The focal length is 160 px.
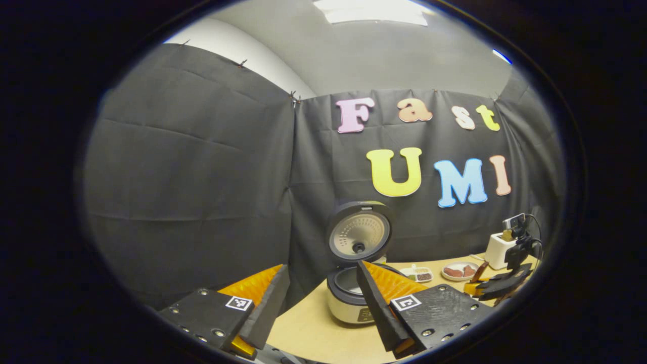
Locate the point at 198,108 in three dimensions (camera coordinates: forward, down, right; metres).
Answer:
(0.541, -0.424, -0.620)

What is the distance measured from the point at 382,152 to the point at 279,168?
2.287 feet

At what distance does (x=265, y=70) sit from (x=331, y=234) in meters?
2.420

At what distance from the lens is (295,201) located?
3.619 feet

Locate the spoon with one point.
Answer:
(478, 272)

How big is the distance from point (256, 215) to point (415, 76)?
3.209 meters

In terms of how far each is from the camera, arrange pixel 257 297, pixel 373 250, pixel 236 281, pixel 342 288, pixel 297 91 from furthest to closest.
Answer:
pixel 297 91 → pixel 236 281 → pixel 373 250 → pixel 342 288 → pixel 257 297

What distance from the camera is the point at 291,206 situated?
1110 millimetres

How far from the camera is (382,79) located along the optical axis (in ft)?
7.227

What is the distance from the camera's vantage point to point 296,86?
232.3 cm

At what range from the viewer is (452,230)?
0.738m

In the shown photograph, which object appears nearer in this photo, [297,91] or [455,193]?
[455,193]

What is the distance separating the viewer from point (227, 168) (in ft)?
2.386

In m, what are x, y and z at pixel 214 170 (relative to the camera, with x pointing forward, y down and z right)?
(0.652, -0.076, -0.529)

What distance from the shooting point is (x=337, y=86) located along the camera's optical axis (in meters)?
2.625

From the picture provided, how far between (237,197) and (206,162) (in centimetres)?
26.9

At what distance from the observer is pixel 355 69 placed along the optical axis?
2.092 metres

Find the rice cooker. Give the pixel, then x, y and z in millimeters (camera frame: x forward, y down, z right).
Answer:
(347,303), at (339, 386, 67)

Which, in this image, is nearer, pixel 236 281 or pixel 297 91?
pixel 236 281
